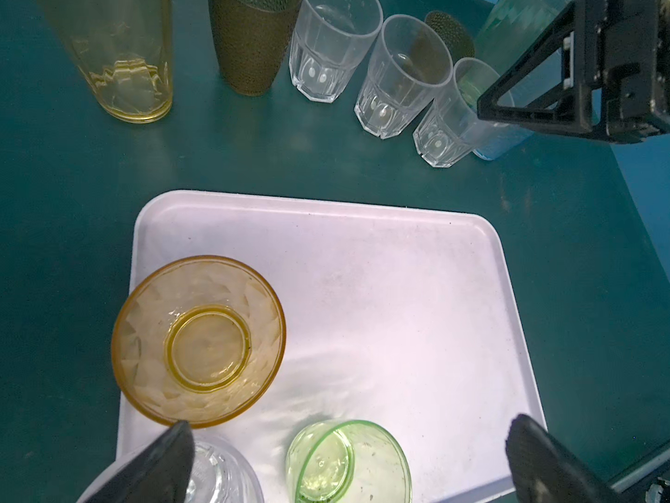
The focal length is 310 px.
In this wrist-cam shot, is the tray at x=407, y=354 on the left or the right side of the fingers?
right
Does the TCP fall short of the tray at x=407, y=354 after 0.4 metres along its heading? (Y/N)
N
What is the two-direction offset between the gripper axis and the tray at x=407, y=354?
right by 0.058 metres / down by 0.131 metres
